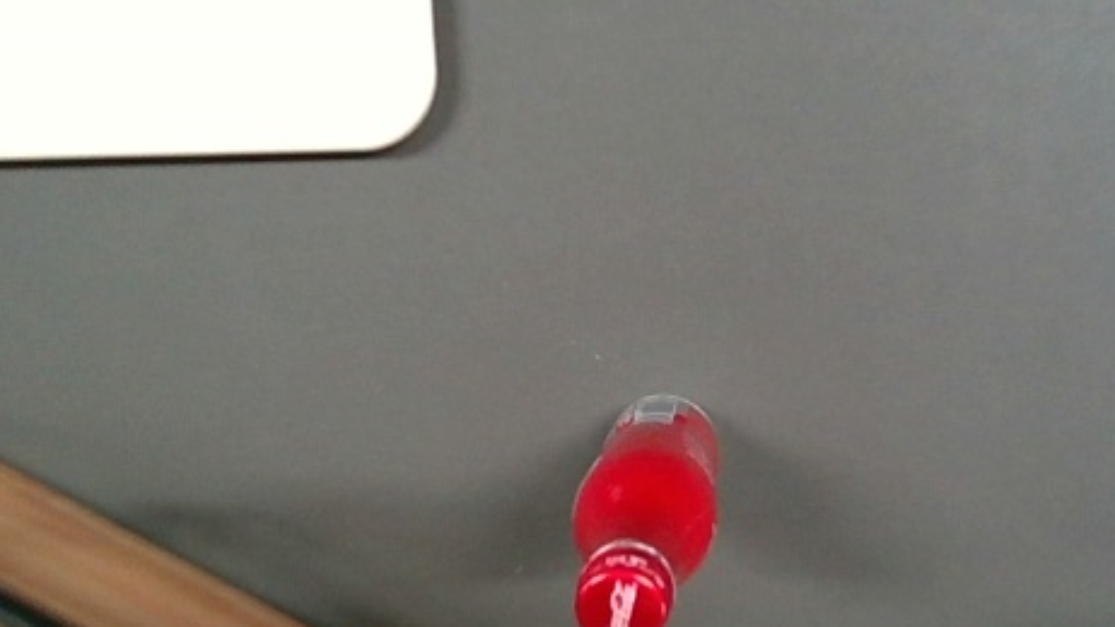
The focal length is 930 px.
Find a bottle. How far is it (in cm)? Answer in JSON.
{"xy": [643, 517], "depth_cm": 30.8}
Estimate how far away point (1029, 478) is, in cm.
44.1
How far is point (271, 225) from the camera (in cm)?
42.0
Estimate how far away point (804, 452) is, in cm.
43.9
